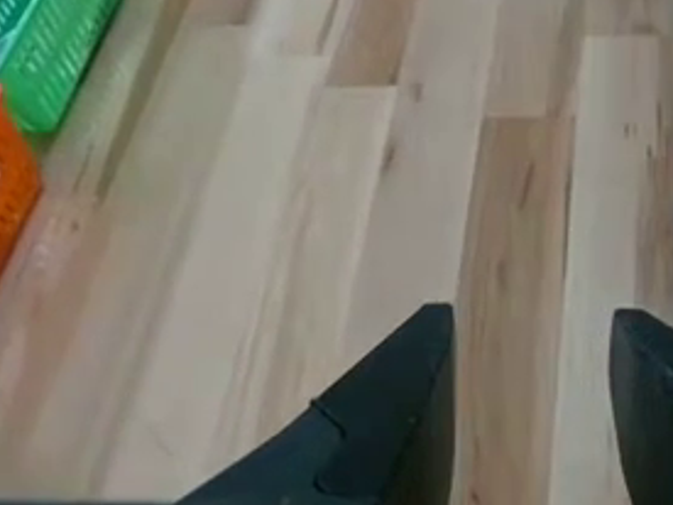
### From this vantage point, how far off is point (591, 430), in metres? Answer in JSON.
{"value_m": 0.275}

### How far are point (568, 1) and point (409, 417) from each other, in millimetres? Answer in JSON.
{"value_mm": 351}

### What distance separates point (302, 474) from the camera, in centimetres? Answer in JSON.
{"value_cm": 6.5}

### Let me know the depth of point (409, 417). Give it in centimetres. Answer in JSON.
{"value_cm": 7.4}

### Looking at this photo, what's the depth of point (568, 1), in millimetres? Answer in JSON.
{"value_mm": 377}

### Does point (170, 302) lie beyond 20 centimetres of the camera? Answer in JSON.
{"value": true}

